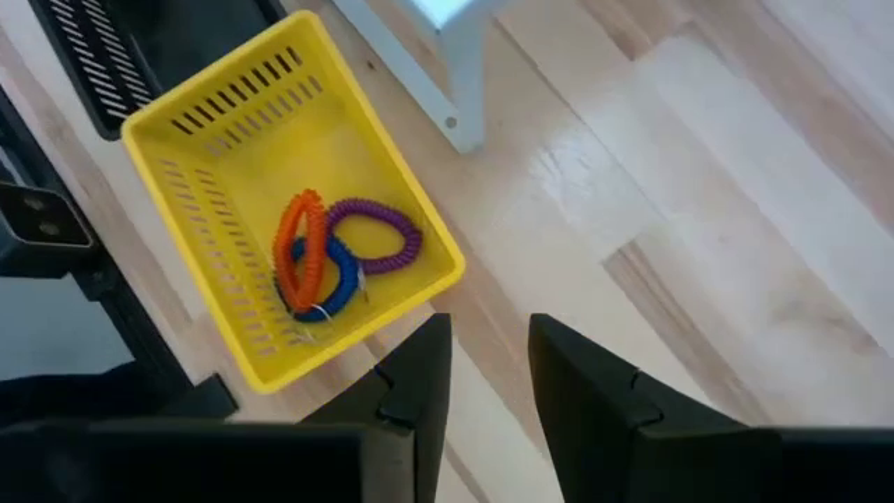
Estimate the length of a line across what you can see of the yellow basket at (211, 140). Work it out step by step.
Physical size ≈ 15.5 cm
Edge pixels: (205, 68), (367, 336)
Apparent size = sqrt((367 - 205)^2 + (336 - 68)^2) = 313 px
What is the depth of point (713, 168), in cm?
25.4
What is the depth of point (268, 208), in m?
0.27
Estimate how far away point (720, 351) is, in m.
0.24
